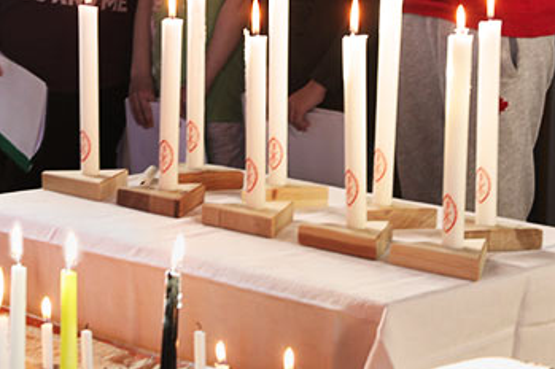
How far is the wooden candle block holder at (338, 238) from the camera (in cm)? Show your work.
Edges: (297, 240), (391, 240)
Physical size ≈ 11.4 cm
Apparent size = 391 − 297 = 94 px
Focal length ≈ 1360 px
Depth = focal length × physical size / apparent size = 1360 × 11.4 / 94 = 164.9 cm
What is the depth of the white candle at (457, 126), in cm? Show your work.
Edges: (460, 5), (453, 246)
Physical size ≈ 27.6 cm
Apparent size = √((460 − 453)² + (246 − 5)²) = 241 px
Depth = focal length × physical size / apparent size = 1360 × 27.6 / 241 = 155.8 cm
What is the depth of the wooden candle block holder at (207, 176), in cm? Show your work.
Edges: (179, 174), (242, 183)
Physical size ≈ 9.3 cm
Apparent size = √((242 − 179)² + (183 − 174)²) = 64 px
Depth = focal length × physical size / apparent size = 1360 × 9.3 / 64 = 197.6 cm
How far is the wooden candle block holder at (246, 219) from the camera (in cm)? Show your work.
Edges: (200, 218), (292, 220)
Physical size ≈ 11.8 cm
Apparent size = √((292 − 200)² + (220 − 218)²) = 92 px
Depth = focal length × physical size / apparent size = 1360 × 11.8 / 92 = 174.4 cm
